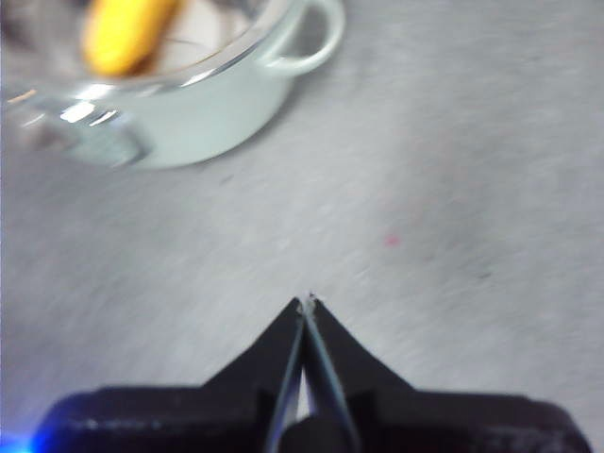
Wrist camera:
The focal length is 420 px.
1. Range to the pot near <209, 108>? (in centimetres) No need to be exact. Tell me briefly.
Estimated at 28 centimeters.
2. How much more remote from the camera is pixel <13, 131> than pixel <92, 47>? (in centimetres) No need to be exact. Tell me briefly.
Close to 6 centimeters.
3. Find the depth of pixel <273, 306>. (in centimetres) No need to be exact. Answer in a sentence.
It's about 36 centimeters away.
4. Let me know whether the yellow corn near <127, 32> is farther from the camera than 60 centimeters. (yes/no)
No
5. Would you say pixel <56, 139> lies more than 18 centimeters from where the camera is? (yes/no)
Yes
6. In this image, which is closer: pixel <342, 110> or pixel <38, 312>? Answer in a sentence.
It's pixel <38, 312>.
7. Please determine how far apart the yellow corn near <127, 32> and pixel <38, 312> are. (in centimetres) No need to be exact. Tell me briefly.
23 centimeters or so.
